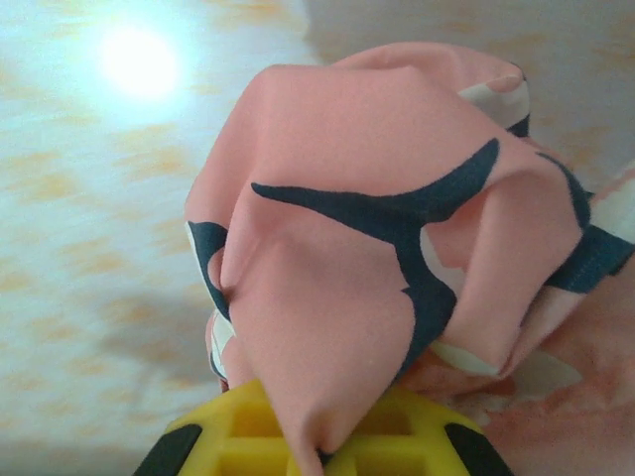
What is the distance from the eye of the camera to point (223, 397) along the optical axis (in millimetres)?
72

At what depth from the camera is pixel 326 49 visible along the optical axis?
0.264m

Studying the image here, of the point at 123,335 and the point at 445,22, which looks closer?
the point at 445,22

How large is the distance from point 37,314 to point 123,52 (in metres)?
0.328

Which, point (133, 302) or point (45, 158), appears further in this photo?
point (133, 302)

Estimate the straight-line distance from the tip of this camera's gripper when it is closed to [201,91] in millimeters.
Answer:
243

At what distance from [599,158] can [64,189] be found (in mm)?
481

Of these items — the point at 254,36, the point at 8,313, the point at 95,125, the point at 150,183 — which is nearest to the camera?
the point at 254,36

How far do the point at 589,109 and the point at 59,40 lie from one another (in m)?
0.402

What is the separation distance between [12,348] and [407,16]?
0.554 meters

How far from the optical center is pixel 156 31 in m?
0.244

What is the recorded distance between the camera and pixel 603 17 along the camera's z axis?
272 mm

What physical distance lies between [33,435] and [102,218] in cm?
52.6

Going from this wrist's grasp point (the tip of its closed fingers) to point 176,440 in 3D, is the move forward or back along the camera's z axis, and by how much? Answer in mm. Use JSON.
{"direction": "back", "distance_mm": 35}

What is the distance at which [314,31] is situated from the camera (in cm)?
25.5

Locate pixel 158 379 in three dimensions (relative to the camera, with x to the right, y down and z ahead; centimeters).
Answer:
(-23.5, 20.9, 55.5)

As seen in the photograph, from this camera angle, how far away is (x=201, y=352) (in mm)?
521

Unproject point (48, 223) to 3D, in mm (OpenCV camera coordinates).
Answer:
(-242, -10, 341)

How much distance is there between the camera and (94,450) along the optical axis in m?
0.705

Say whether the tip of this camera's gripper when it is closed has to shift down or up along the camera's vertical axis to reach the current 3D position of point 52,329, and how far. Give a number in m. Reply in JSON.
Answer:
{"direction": "down", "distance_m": 0.075}

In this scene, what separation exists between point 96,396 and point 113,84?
1.622 feet

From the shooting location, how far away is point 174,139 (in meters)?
0.298

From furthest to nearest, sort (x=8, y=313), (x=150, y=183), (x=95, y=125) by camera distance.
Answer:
(x=8, y=313) → (x=150, y=183) → (x=95, y=125)

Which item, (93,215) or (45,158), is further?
(93,215)

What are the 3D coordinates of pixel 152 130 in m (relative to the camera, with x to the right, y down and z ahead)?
(-0.128, -0.079, 0.291)

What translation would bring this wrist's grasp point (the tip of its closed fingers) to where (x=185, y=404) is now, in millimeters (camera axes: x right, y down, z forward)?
(-221, 238, 529)

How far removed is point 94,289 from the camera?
408 millimetres
